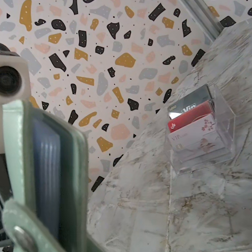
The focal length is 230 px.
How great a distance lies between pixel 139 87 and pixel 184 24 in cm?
22.4

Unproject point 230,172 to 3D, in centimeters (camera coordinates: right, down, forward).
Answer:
(15.0, 6.7, 36.4)

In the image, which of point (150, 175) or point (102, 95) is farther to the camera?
point (102, 95)

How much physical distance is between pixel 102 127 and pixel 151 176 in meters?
0.283

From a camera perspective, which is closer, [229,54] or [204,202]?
[204,202]

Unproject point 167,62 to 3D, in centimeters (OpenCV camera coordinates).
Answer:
(12.2, -18.4, 77.7)

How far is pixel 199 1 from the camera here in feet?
2.469

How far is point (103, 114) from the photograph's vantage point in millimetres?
732

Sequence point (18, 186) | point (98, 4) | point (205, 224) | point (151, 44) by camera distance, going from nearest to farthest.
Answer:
1. point (18, 186)
2. point (205, 224)
3. point (98, 4)
4. point (151, 44)

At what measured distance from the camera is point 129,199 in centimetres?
50.6

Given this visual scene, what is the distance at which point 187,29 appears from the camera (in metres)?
0.784

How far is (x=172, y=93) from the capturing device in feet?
2.347

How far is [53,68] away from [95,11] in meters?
0.195

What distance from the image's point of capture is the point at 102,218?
53.2cm

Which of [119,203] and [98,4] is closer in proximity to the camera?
[119,203]

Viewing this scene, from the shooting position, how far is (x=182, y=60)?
2.596 feet

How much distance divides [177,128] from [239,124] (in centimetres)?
9.7

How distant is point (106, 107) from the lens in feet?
2.405

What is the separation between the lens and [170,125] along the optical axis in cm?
47.0

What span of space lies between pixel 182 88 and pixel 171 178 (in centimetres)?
31.3

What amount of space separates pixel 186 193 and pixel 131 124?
39.1 cm

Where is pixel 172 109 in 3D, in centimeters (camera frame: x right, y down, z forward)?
(8.9, -2.8, 49.0)

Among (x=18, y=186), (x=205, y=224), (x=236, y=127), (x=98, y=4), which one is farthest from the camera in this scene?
(x=98, y=4)
